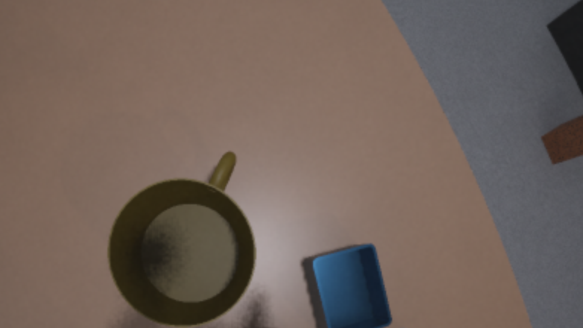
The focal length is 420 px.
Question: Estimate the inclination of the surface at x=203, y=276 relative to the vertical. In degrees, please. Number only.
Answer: 90

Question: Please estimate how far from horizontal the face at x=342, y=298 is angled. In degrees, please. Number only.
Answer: 0

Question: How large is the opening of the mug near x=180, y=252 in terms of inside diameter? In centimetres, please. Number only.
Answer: 9

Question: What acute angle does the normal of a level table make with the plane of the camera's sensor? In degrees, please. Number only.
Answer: 74

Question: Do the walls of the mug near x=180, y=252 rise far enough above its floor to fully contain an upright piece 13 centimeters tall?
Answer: no

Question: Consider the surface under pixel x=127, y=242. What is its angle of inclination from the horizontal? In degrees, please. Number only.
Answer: 87

